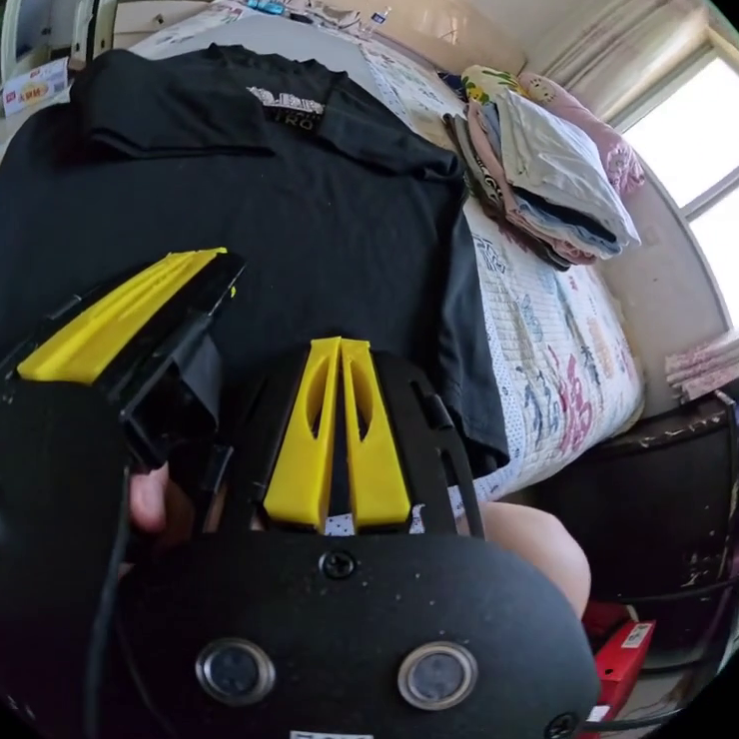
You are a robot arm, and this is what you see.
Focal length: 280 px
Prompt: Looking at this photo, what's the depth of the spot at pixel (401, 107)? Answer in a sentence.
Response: Along the camera's viewing axis, the spot at pixel (401, 107) is 47.2 cm out.

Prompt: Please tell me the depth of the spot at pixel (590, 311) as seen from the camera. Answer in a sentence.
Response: The z-distance from the camera to the spot at pixel (590, 311) is 59.6 cm.

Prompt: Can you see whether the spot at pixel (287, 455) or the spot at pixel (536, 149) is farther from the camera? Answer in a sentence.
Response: Comparing the spot at pixel (287, 455) with the spot at pixel (536, 149), the object at greater depth is the spot at pixel (536, 149).

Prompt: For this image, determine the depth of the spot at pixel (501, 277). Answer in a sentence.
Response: Relative to the camera, the spot at pixel (501, 277) sits at a depth of 38.3 cm.

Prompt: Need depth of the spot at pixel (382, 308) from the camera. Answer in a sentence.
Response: From where the picture was taken, the spot at pixel (382, 308) is about 21.3 cm away.

